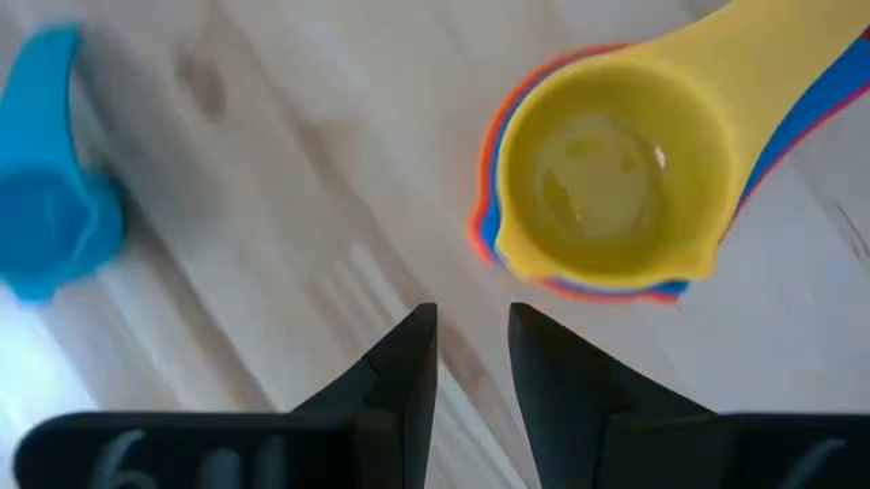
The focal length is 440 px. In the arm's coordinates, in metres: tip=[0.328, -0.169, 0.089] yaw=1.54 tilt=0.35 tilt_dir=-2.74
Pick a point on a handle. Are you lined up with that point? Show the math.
Handle: pixel (751, 55)
Spot straight below the gripper: (492, 283)
Error right in the image ≈ 0.078 m
Error up in the image ≈ 0.075 m
Image right, in the arm's axes = (cos(yaw), sin(yaw)) = (cos(1.54), sin(1.54)) = (0.031, 1.000)
Image up, in the arm's axes = (-sin(yaw), cos(yaw)) = (-1.000, 0.031)
Move = error right × image right + error up × image up = 0.078 × (0.031, 1.000) + 0.075 × (-1.000, 0.031) = (-0.073, 0.080) m
New position = tip + move = (0.328, -0.169) + (-0.073, 0.080) = (0.255, -0.089) m
Length of the move = √((-0.073)² + 0.080²) = 0.108 m
Lined up (within 0.02 m)? 0.108 ≥ 0.02, so no
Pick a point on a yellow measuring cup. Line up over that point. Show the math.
Yellow measuring cup: pixel (642, 215)
Spot straight below the gripper: (492, 283)
Error right in the image ≈ 0.054 m
Error up in the image ≈ 0.030 m
Image right, in the arm's axes = (cos(yaw), sin(yaw)) = (cos(1.54), sin(1.54)) = (0.031, 1.000)
Image up, in the arm's axes = (-sin(yaw), cos(yaw)) = (-1.000, 0.031)
Move = error right × image right + error up × image up = 0.054 × (0.031, 1.000) + 0.030 × (-1.000, 0.031) = (-0.028, 0.055) m
New position = tip + move = (0.328, -0.169) + (-0.028, 0.055) = (0.300, -0.114) m
Length of the move = √((-0.028)² + 0.055²) = 0.062 m
Already lined up (within 0.02 m)? 0.062 ≥ 0.02, so no
